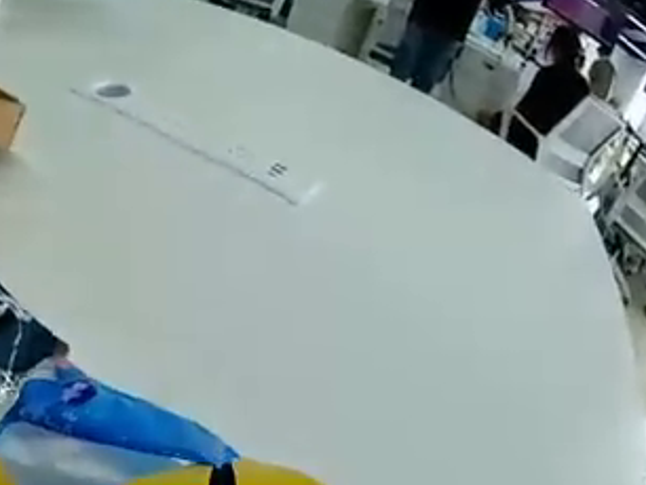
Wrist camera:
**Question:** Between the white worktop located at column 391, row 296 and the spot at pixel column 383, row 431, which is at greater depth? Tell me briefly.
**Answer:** The white worktop located at column 391, row 296 is the farther one.

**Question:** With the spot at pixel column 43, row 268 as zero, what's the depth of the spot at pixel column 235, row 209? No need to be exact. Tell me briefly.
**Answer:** Roughly 12 centimeters.

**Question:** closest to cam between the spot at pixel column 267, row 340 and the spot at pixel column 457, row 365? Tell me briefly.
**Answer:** The spot at pixel column 267, row 340.

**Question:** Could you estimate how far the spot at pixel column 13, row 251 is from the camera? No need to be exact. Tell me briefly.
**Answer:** 23 centimeters.

